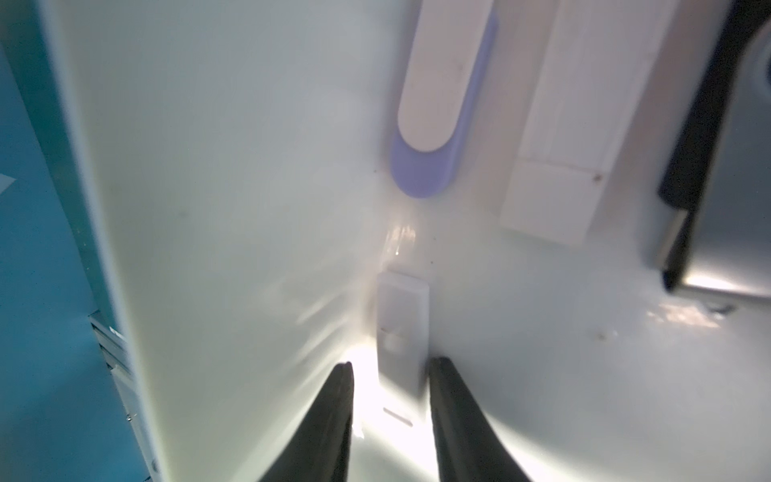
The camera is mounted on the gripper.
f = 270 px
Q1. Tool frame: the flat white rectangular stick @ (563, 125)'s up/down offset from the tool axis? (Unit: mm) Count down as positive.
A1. -81

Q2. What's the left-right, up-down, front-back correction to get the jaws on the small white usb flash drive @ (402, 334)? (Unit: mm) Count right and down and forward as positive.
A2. (+5, -19, +3)

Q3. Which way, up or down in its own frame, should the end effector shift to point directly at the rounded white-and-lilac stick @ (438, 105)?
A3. up

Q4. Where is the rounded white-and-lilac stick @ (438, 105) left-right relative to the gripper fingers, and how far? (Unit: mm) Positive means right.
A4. +13

